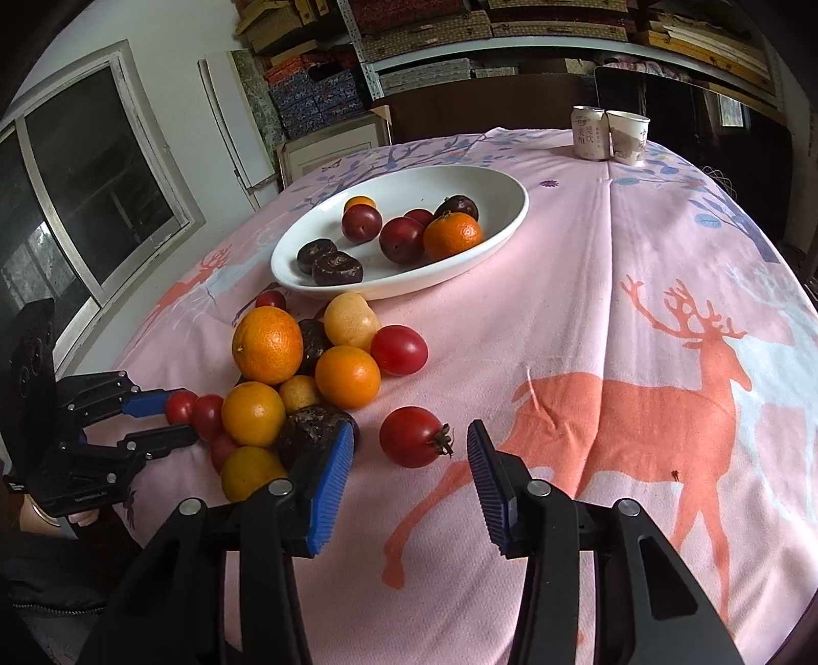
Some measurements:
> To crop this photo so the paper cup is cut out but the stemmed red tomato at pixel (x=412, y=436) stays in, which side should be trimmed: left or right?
right
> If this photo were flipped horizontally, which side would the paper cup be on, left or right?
left
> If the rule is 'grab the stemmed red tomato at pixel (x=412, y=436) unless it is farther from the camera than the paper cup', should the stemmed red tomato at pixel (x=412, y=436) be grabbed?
yes
